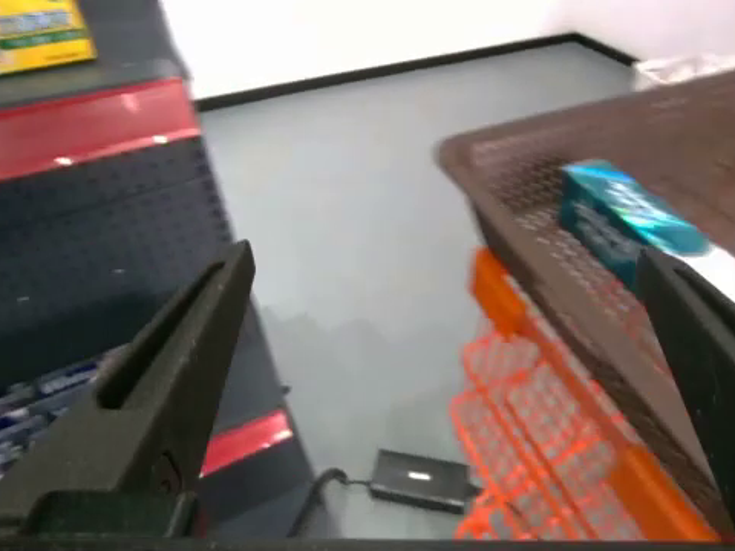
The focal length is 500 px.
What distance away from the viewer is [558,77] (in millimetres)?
2269

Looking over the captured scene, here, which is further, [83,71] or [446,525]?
[446,525]

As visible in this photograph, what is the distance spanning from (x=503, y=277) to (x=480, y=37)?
2645 mm

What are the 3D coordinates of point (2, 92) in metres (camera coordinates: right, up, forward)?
(-0.258, 0.130, 0.378)

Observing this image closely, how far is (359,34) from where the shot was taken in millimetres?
2463

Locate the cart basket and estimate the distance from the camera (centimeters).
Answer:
(721,169), 46.3 centimeters

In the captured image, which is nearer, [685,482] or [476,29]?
[685,482]

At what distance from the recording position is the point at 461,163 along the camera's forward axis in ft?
1.368

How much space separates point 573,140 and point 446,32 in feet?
8.040

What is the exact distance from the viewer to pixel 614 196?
0.399m

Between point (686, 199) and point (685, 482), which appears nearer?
point (685, 482)

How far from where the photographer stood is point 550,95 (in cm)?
215.9

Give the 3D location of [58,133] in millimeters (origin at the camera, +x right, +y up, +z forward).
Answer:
(-217, 100, 373)

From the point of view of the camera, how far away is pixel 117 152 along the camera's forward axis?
1.273ft

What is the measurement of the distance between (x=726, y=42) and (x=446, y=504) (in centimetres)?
210.6

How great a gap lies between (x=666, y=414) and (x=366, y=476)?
873mm

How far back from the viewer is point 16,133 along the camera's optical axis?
1.206 ft

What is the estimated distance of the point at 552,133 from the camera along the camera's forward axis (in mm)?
432
